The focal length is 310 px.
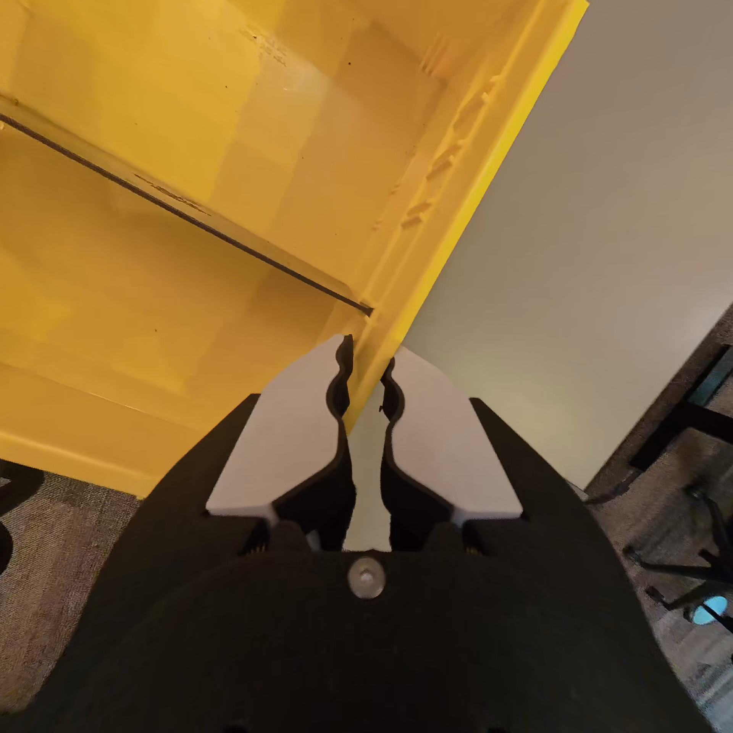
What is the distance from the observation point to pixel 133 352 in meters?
0.190

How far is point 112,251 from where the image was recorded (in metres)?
0.172

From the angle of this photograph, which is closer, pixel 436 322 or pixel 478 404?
pixel 478 404

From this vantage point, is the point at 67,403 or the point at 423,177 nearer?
the point at 423,177

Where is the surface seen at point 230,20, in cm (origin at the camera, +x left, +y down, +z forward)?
(6.6, -16.9, 15.0)

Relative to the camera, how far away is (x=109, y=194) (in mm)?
164

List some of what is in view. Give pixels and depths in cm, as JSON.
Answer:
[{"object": "thin black divider", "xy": [178, 206], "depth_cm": 13.6}, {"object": "empty yellow bin", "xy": [476, 174], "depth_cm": 10.6}]

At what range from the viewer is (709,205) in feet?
0.733

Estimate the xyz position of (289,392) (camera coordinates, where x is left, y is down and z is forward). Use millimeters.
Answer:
(23, 8, 94)

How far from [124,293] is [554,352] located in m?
0.298

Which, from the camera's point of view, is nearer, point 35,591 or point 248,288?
point 248,288

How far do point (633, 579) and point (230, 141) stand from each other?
2274mm

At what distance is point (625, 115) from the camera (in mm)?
197

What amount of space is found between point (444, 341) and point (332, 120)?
0.151m

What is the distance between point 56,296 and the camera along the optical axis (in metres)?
0.174

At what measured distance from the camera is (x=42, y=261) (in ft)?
0.552

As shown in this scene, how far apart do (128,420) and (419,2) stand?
269 millimetres

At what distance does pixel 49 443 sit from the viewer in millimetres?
159
